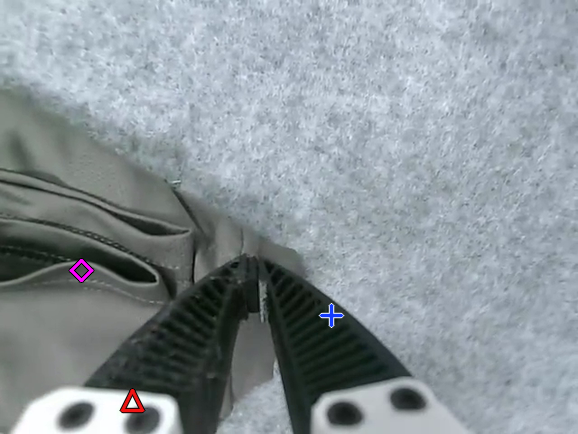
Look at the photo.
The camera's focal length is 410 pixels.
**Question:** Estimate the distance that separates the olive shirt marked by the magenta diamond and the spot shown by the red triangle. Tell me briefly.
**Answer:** That's roughly 8.3 centimeters.

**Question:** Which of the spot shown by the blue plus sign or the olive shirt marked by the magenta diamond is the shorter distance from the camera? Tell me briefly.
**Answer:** The spot shown by the blue plus sign is nearer the lens.

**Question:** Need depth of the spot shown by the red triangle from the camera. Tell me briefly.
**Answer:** Approximately 7.4 centimeters.

